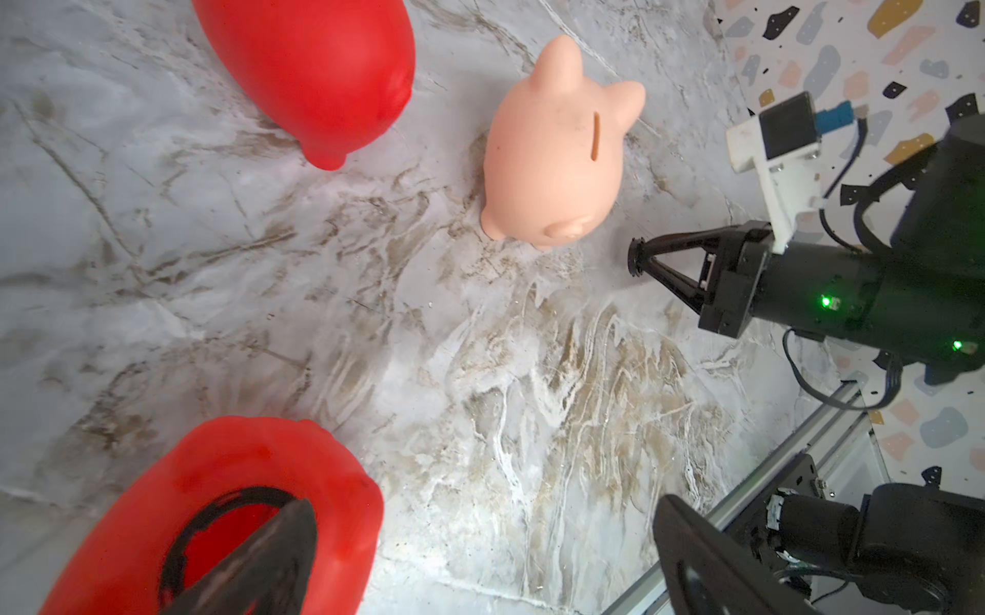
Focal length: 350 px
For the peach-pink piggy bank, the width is 3.7 inches.
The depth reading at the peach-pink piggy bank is 8.6 inches.
